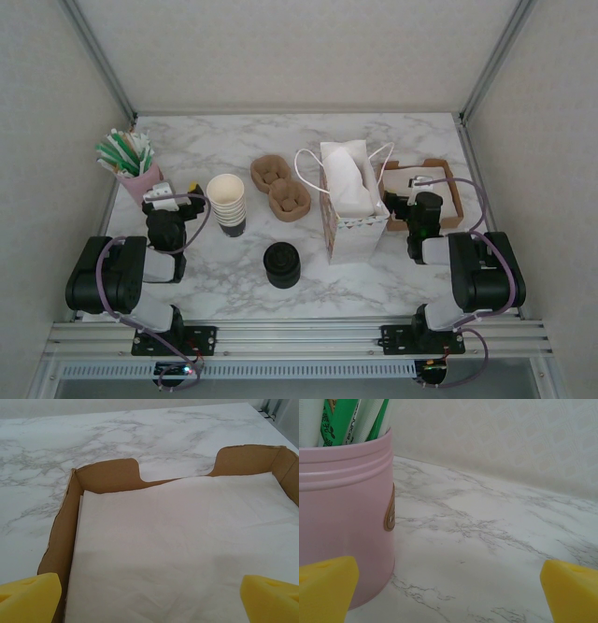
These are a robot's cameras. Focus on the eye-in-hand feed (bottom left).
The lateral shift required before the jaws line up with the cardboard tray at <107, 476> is 0.043 meters to the left.
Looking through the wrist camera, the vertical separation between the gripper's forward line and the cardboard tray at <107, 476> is 0.029 meters up.
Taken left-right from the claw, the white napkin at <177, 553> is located 0.021 meters to the right.
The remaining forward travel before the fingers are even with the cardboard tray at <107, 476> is 0.109 meters.
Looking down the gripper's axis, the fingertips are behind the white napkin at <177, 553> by 0.047 meters.
